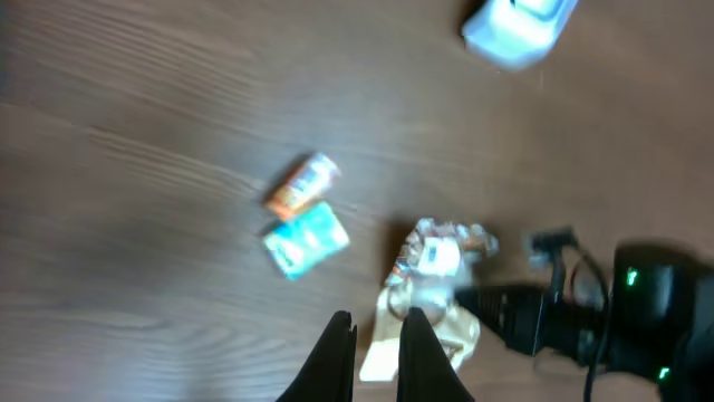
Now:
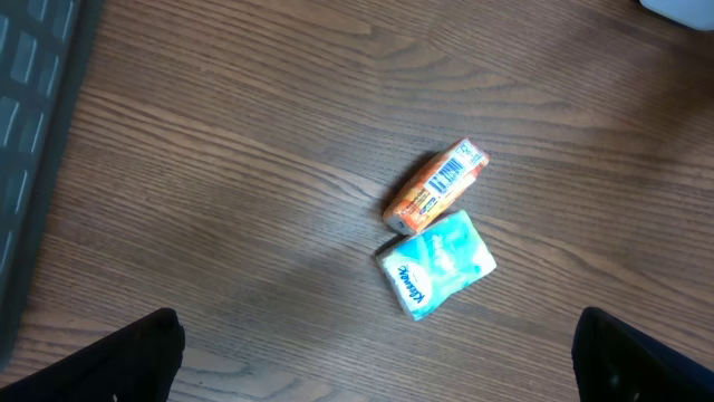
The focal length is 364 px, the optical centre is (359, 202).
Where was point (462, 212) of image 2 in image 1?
[324, 202]
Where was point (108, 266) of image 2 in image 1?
[34, 253]
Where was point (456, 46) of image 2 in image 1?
[324, 69]
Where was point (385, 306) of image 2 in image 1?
[268, 271]
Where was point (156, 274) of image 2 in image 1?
[79, 257]
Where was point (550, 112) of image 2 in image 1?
[396, 122]
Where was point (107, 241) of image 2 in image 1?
[31, 233]
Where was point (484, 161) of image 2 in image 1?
[335, 168]
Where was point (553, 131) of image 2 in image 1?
[398, 137]
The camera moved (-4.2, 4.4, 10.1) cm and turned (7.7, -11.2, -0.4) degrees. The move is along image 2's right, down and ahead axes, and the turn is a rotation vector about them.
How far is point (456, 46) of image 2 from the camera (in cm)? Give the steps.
Match in image 1: (324, 69)
Lens distortion: small
Corrected for the turn = (324, 69) rotated by (-7.7, 11.2, 0.4) degrees = (396, 122)
Disparity in y = 122 - 46 = 76 px
Pixels from centre = 122 - 202 = -80 px
Depth = (focal length * move down - pixels from centre * move ahead) / disparity = (364 * 4.4 - (-80) * 10.1) / 76 = (1601.6 - (-808)) / 76 = 2409.6 / 76 = 31.7 cm
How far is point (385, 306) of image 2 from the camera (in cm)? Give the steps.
Match in image 1: (268, 271)
Lens distortion: small
Corrected for the turn = (268, 271) rotated by (-7.7, 11.2, 0.4) degrees = (339, 320)
Disparity in x = 339 - 385 = -46 px
Pixels from centre = 339 - 359 = -20 px
Depth = (focal length * move right - pixels from centre * move ahead) / disparity = (364 * (-4.2) - (-20) * 10.1) / (-46) = (-1528.8 - (-202)) / (-46) = -1326.8 / (-46) = 28.8 cm
